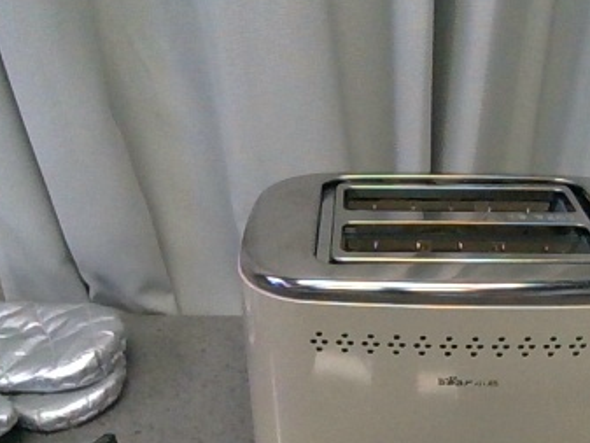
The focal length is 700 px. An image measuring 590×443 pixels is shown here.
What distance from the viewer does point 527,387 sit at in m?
0.35

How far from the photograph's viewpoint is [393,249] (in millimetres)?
376

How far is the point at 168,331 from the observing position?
2.050 ft

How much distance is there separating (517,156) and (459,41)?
0.393 feet

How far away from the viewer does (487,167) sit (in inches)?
23.36

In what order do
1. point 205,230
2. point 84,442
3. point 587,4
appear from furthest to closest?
point 205,230 → point 587,4 → point 84,442

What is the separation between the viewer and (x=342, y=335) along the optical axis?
351 mm

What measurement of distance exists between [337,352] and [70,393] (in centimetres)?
25.7

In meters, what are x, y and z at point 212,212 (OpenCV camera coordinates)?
(-0.073, -0.007, 0.639)

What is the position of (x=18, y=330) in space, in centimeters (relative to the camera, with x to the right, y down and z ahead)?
(-22.4, 8.9, 57.3)

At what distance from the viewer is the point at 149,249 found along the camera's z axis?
0.64 m

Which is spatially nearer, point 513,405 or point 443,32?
point 513,405

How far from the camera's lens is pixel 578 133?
1.891 ft

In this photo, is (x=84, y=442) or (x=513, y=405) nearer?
(x=513, y=405)

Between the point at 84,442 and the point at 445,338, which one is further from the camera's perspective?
the point at 84,442

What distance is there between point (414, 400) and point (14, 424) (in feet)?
0.95

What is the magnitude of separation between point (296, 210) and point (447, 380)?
0.13 meters

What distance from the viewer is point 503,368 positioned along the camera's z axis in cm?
35.0

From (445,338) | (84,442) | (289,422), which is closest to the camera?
(445,338)

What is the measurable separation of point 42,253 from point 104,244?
2.36 inches

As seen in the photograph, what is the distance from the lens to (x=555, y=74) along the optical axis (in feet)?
1.90

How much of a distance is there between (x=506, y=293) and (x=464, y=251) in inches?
1.89

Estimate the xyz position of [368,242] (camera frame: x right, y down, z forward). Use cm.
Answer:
(4.1, 1.2, 38.2)
